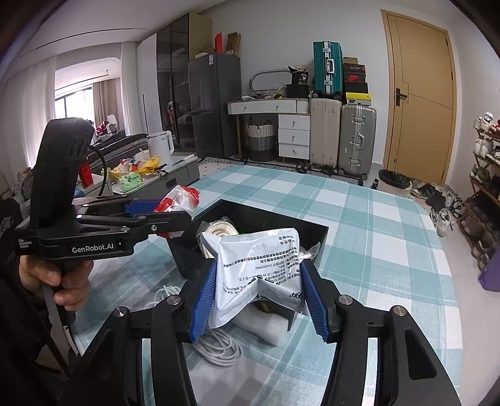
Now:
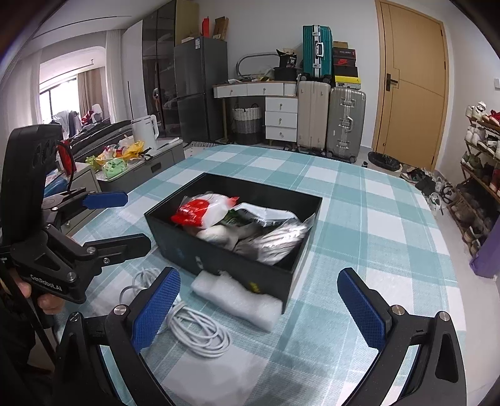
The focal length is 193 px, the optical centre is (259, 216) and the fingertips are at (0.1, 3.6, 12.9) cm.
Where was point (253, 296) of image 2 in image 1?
[264, 314]
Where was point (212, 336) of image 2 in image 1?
[225, 347]
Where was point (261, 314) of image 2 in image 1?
[270, 330]
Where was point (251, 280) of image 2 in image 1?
[262, 301]
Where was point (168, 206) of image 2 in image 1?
[187, 231]
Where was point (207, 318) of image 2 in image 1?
[222, 332]
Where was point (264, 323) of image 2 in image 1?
[272, 338]
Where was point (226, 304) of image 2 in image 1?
[239, 321]
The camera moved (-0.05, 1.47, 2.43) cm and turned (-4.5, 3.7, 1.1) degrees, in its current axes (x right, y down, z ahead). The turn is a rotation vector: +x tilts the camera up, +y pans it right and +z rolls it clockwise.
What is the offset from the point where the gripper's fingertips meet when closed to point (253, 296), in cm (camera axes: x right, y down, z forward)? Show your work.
Same point in image 1: (264, 314)
Lens distortion: small
Corrected for the turn = (264, 314) rotated by (4.5, -3.7, -1.1) degrees = (253, 296)
Disparity in x = 253 - 253 = 0 px, too small to triangulate
Depth ≈ 16.2 cm
Right of the camera ≈ -0.5 cm
Down from the camera ≈ 7.2 cm
From the fingertips = (right, down, depth) - fingertips = (-0.5, 7.2, 16.2) - (0.1, 3.6, 12.9) = (-0.6, 3.6, 3.3) cm
Between the fingers? no
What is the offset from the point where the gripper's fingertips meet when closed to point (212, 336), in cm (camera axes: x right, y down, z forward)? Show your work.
Same point in image 1: (225, 347)
Lens distortion: too large to triangulate
Depth ≈ 14.9 cm
Right of the camera ≈ -4.4 cm
Down from the camera ≈ 11.1 cm
From the fingertips = (right, down, depth) - fingertips = (-4.4, 11.1, 14.9) - (0.1, 3.6, 12.9) = (-4.5, 7.5, 2.0) cm
Between the fingers? no
